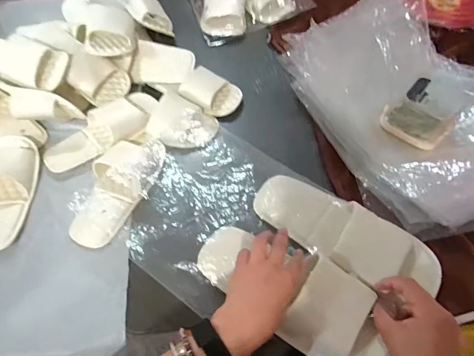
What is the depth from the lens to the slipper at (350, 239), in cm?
50.5
